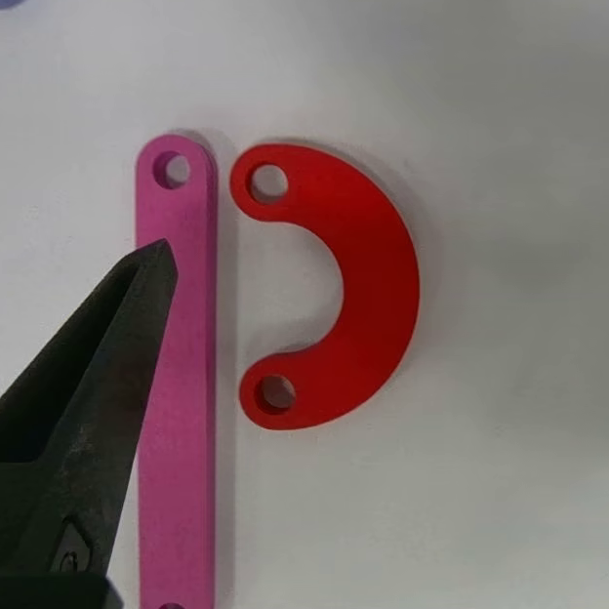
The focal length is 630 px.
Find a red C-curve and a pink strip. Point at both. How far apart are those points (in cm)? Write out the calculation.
Red C-curve: pixel (351, 291), depth ≈ 14.9 cm
Pink strip: pixel (177, 378), depth ≈ 15.4 cm
Difference in the image plane ≈ 4.8 cm
Depth difference = 15.4 − 14.9 = 0.5 cm
Straight-line distance = √(difference in the image plane² + depth difference²) = √(4.8² + 0.5²) = 4.8 cm
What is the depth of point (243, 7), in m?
0.153
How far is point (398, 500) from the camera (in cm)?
15.8
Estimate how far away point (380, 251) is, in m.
0.148
